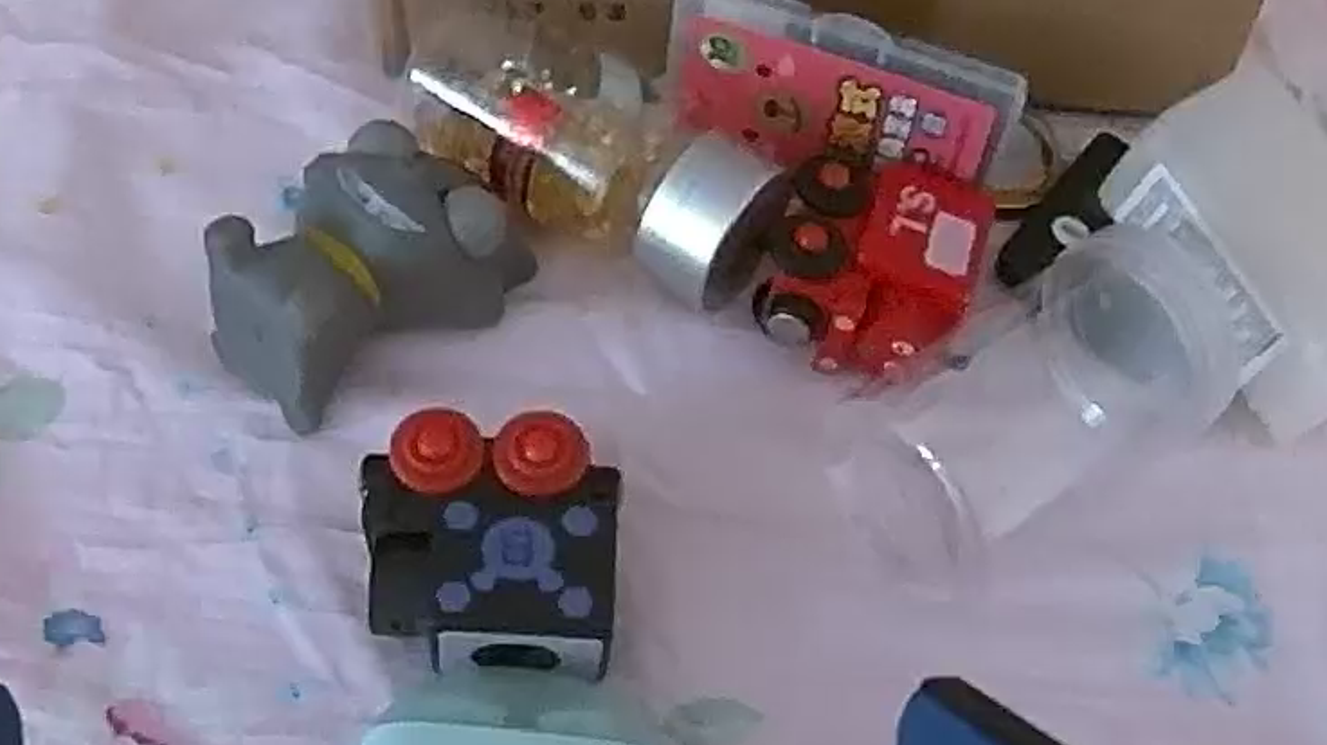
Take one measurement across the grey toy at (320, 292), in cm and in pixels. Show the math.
Real size: about 7.1 cm
Edge pixels: (221, 356), (484, 189)
Apparent size = sqrt((484 - 221)^2 + (356 - 189)^2) = 312 px
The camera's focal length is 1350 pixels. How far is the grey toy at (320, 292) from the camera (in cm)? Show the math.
Distance from the camera = focal length * real size / apparent size = 1350 * 7.1 / 312 = 30.7 cm
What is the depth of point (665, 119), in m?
0.307
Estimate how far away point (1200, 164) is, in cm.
28.6
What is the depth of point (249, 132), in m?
0.363
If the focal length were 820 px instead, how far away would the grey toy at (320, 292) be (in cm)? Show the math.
Distance from the camera = focal length * real size / apparent size = 820 * 7.1 / 312 = 18.7 cm
